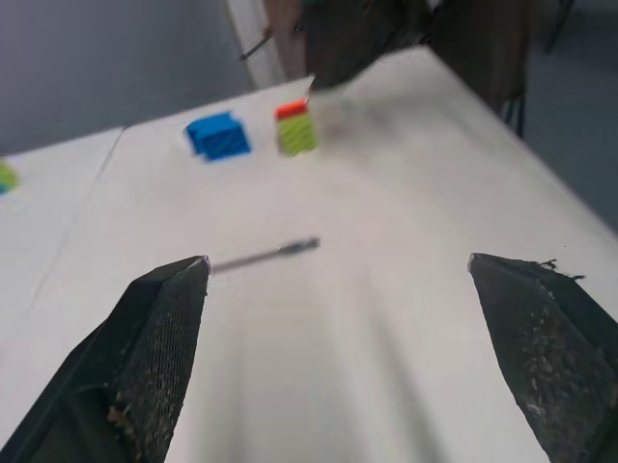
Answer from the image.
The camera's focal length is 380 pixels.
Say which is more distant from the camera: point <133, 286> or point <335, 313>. Point <335, 313>
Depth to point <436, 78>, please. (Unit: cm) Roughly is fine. 41 cm
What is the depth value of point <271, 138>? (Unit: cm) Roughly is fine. 39 cm
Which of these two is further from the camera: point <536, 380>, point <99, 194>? Point <99, 194>
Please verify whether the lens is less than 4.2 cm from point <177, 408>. No
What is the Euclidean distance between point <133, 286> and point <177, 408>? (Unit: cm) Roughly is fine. 3 cm
